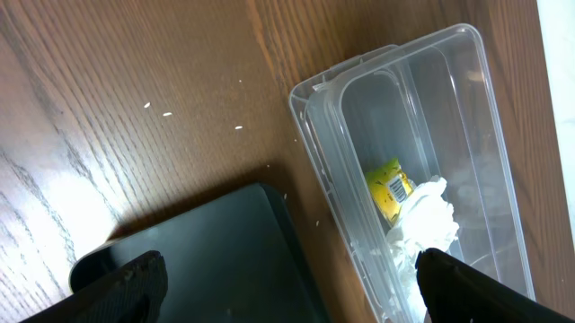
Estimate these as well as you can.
### Estimate the camera's range to the point at (458, 267).
Approx. 0.076 metres.

### Estimate the camera's range to the point at (189, 244).
Approx. 0.292 metres.

### Estimate the camera's range to the point at (306, 47).
Approx. 0.297 metres.

